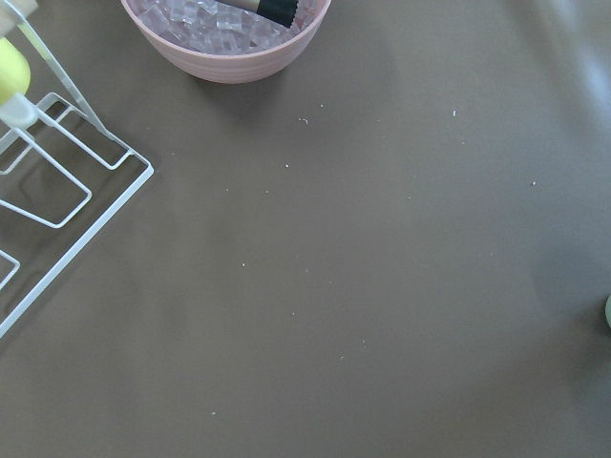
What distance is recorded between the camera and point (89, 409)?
376 mm

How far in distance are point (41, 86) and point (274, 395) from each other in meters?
0.39

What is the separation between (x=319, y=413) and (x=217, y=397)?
9.1 cm

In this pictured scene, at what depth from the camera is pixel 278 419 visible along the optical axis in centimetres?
38.8

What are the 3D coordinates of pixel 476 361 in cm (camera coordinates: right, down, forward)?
(16.1, 12.2, 41.7)

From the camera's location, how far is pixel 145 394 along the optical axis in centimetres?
38.3

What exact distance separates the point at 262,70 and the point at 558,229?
34.3 centimetres

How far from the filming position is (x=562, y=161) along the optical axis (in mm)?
485

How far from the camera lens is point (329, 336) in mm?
411

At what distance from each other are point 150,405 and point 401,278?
255mm

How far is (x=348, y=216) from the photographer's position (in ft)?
1.46

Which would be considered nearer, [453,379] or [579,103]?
[453,379]

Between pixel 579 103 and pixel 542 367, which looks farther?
pixel 579 103

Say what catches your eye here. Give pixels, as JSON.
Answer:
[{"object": "wire rack", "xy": [47, 191]}]

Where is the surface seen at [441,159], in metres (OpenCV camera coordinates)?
(0.144, -0.076, 0.472)

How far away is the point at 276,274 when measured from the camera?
0.42 metres

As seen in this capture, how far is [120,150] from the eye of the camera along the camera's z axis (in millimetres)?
439
